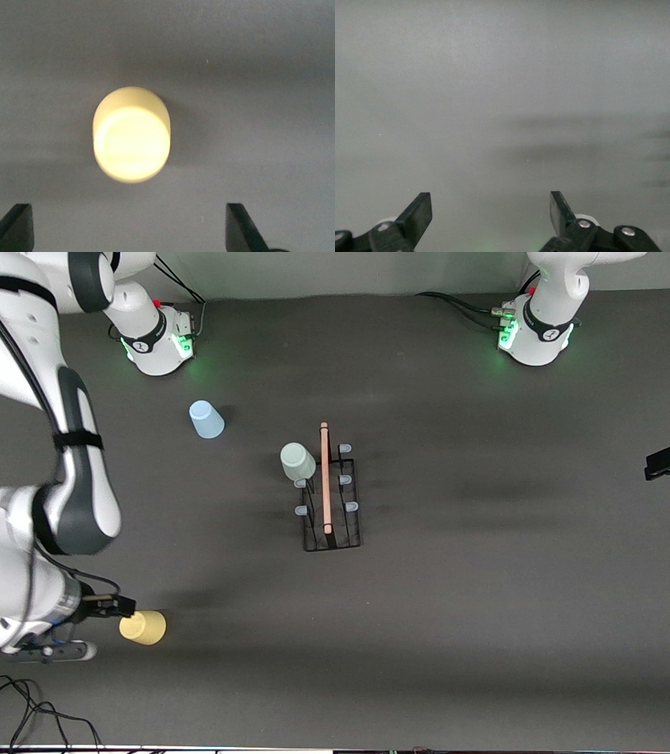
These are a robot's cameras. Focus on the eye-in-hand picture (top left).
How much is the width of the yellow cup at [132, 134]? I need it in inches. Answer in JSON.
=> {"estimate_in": 2.3}
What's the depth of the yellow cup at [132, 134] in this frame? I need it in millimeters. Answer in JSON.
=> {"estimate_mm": 239}
